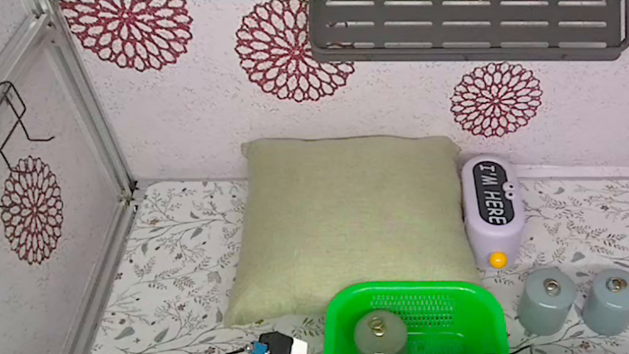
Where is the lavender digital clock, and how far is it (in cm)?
(493, 191), 108.1 cm
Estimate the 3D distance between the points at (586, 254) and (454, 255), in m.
0.284
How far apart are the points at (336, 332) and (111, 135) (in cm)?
62.4
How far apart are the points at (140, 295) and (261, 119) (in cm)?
38.8
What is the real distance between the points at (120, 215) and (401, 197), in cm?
61.0
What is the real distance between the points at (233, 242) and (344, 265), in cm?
29.0
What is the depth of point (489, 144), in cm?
123.6
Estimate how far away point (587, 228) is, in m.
1.170
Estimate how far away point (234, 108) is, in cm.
115.3
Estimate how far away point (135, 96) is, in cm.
112.5
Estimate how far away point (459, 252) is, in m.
1.010
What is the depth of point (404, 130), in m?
1.206
